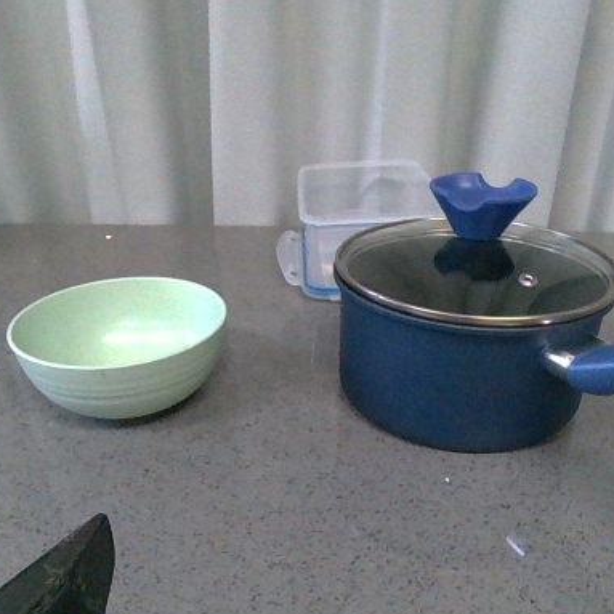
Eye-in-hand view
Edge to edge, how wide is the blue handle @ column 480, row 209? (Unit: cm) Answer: approx. 4.6 cm
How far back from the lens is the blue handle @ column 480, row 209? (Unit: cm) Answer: approx. 34.8 cm
